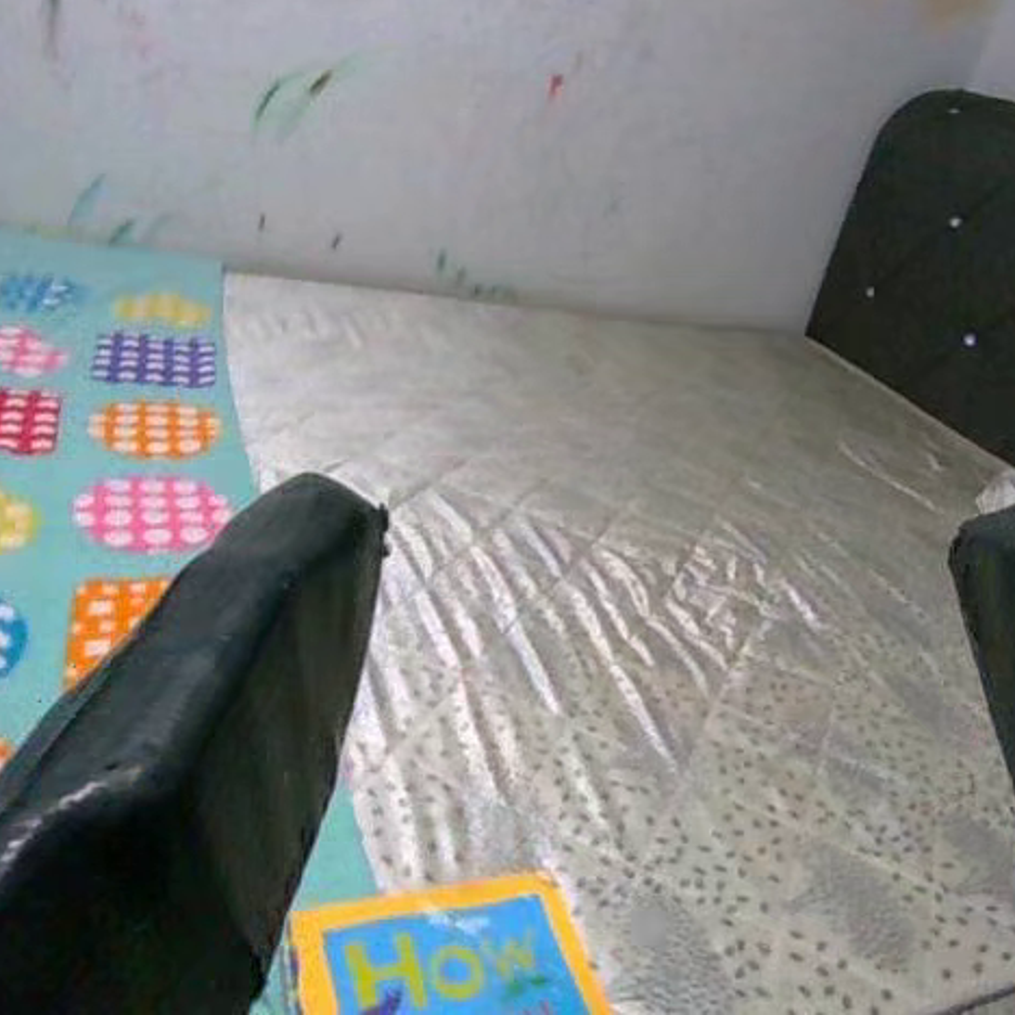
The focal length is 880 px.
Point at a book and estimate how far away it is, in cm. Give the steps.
Position in the image: (445, 964)
Opposite edges: (291, 944), (582, 944)
Apparent size = 582 - 291 = 291 px
Physical size ≈ 16.1 cm
Depth = focal length · physical size / apparent size = 880 · 16.1 / 291 = 48.7 cm
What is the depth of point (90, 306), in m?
1.07
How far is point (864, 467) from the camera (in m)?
1.29
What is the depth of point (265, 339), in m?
1.14
